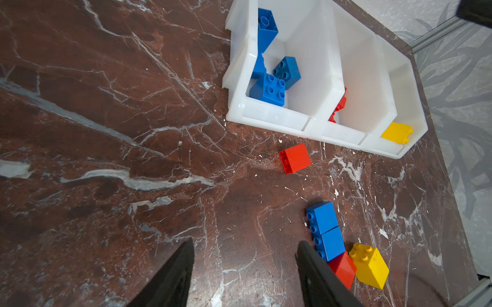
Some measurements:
Q: If a vertical line is drawn on the image halfway between the blue lego at (286, 72) and the yellow square plastic brick at (373, 271), is the blue lego at (286, 72) to its right or left?
A: Left.
Q: Starting from the middle of the photo, should the arm slide left or right to touch the yellow square plastic brick at (373, 271)?
A: Right.
Q: If you convert top-origin pixel y to y-up coordinates using y' = height - y, which has the smaller y', the tall blue brick at (321, 216) or the yellow square plastic brick at (373, 271)?
A: The yellow square plastic brick.
Q: Reading the photo row by row from the bottom, which of the tall blue brick at (321, 216) or the yellow square plastic brick at (373, 271) would you reach first?
A: The yellow square plastic brick.
Q: If the blue lego at (286, 72) switched sides relative to the gripper, would it end up on the camera's left?
A: Yes.
